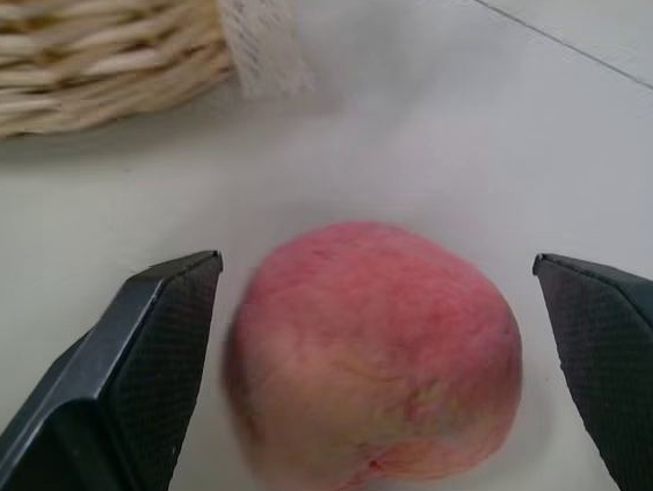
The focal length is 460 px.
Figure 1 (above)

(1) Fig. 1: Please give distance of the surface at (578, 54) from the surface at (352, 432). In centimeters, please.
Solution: About 22 cm.
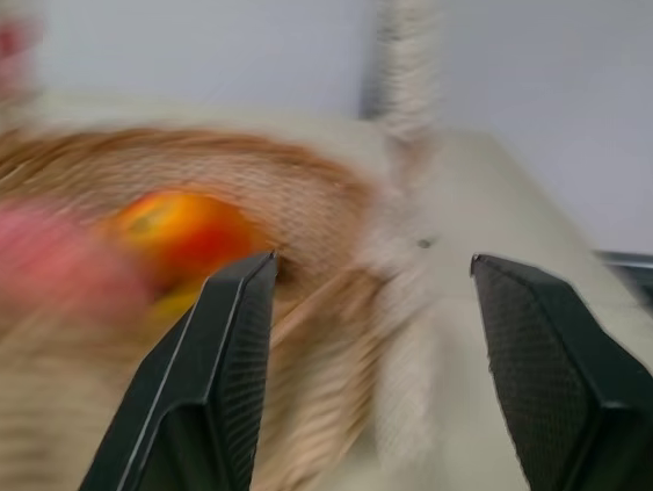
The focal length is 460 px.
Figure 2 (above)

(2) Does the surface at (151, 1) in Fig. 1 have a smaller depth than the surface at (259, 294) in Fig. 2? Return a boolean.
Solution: False
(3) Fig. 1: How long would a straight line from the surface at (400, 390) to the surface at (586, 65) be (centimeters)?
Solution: About 21 cm.
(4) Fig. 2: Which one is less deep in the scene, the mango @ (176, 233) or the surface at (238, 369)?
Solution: The surface at (238, 369).
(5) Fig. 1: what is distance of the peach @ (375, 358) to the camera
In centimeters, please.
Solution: About 8 cm.
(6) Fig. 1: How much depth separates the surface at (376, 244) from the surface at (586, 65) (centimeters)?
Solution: About 12 cm.
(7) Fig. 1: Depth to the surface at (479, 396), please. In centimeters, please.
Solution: About 8 cm.
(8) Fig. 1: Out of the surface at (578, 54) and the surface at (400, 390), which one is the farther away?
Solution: The surface at (578, 54).
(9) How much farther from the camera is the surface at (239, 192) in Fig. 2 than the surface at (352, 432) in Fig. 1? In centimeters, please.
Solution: 23 cm.
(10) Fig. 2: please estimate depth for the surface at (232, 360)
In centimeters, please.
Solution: About 7 cm.
